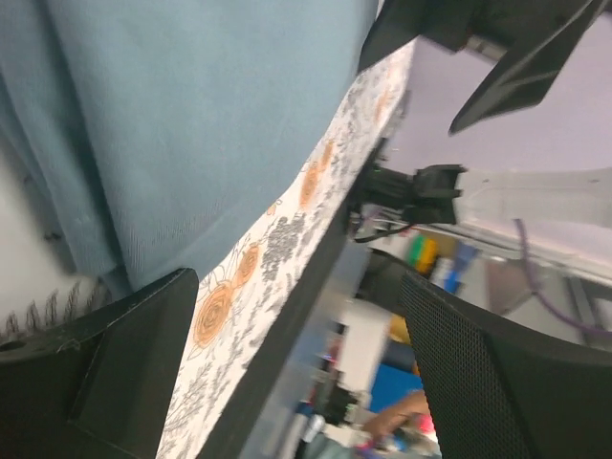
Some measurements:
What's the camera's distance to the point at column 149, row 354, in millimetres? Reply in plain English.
The estimated depth of the point at column 149, row 354 from the camera is 105 mm.
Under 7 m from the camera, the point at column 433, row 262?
Yep
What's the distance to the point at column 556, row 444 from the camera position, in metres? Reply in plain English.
The point at column 556, row 444 sits 0.062 m from the camera.
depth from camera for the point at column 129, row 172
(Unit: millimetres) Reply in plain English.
Relative to the camera, the point at column 129, row 172 sits at a depth of 102 mm.
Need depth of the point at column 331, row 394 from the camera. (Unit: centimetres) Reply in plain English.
Relative to the camera, the point at column 331, row 394 sits at a depth of 110.2 cm.
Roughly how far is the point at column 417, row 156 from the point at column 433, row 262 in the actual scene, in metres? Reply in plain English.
Straight-line distance, the point at column 417, row 156 to the point at column 433, row 262: 2.503 m.
